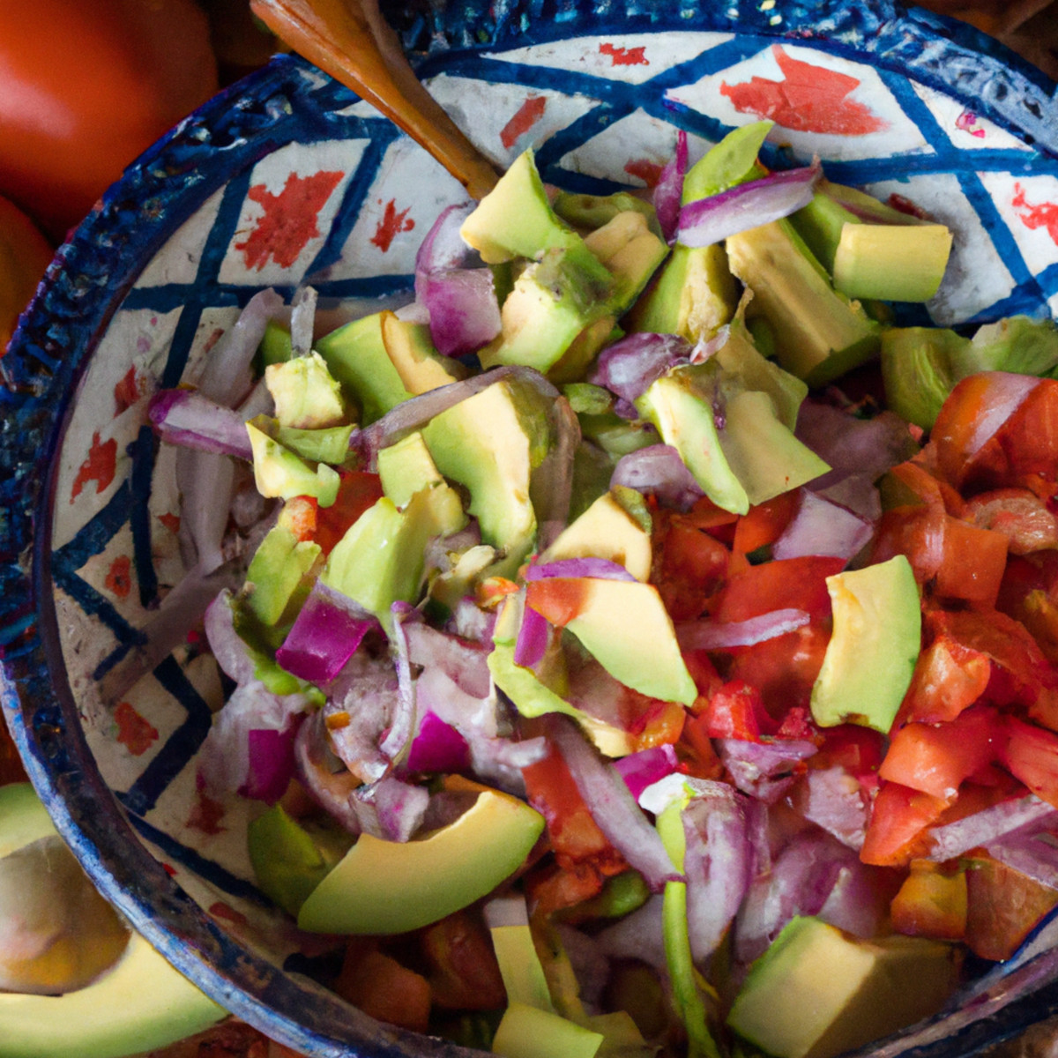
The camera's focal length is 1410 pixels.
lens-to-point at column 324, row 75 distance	12 inches
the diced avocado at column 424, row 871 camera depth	11 inches
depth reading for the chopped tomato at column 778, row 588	11 inches
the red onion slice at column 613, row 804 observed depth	11 inches
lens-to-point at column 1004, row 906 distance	11 inches
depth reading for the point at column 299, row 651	11 inches
